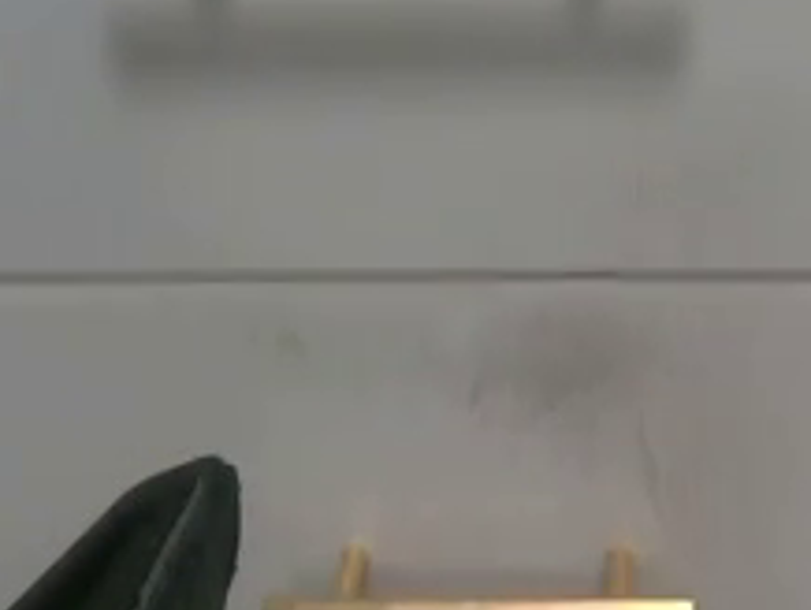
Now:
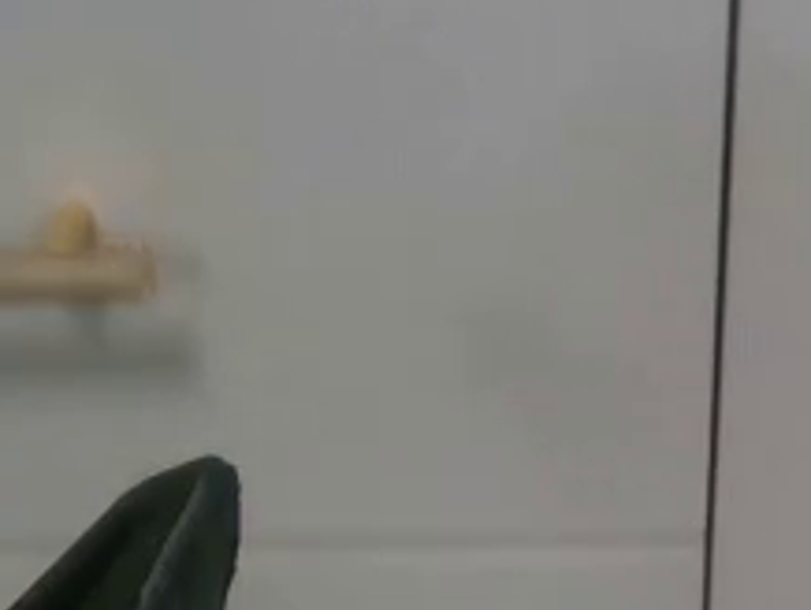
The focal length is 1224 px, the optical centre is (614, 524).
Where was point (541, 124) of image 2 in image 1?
out of view
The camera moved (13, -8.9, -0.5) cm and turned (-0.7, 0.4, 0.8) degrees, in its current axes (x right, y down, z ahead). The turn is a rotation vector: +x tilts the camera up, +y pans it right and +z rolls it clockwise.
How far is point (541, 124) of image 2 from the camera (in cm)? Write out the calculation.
In image 1: out of view, so can't triangulate
Depth by eye ≈ 26.8 cm
